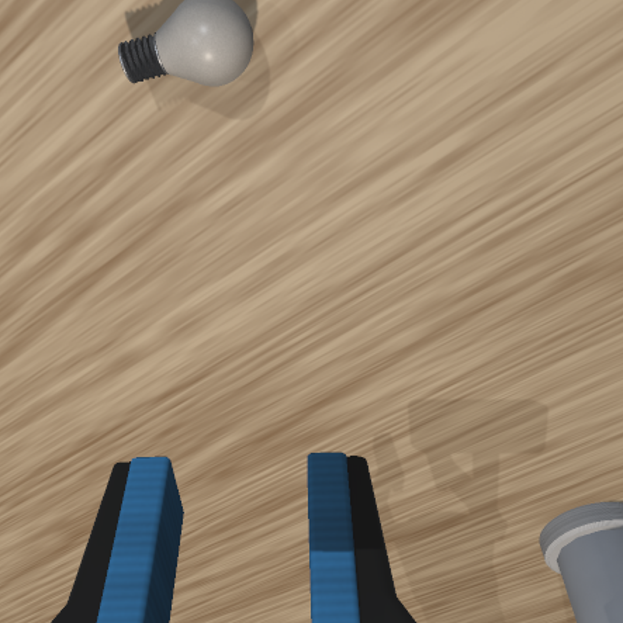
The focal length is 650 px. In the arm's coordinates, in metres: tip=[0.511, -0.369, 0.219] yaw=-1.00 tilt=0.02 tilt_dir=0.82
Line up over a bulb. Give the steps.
Bulb: pixel (193, 44)
Spot straight below the gripper: (273, 25)
Gap right in the image ≈ -0.031 m
Gap up in the image ≈ 0.004 m
Image right, in the arm's axes = (cos(yaw), sin(yaw)) = (cos(-1.00), sin(-1.00)) = (0.540, -0.841)
Image up, in the arm's axes = (-sin(yaw), cos(yaw)) = (0.841, 0.540)
Move = gap right × image right + gap up × image up = -0.031 × (0.540, -0.841) + 0.004 × (0.841, 0.540) = (-0.013, 0.028) m
Target = tip + move = (0.511, -0.369) + (-0.013, 0.028) = (0.498, -0.341) m
Distance to move = √((-0.013)² + 0.028²) = 0.031 m
Lined up already (within 0.02 m)? 0.031 ≥ 0.02, so no
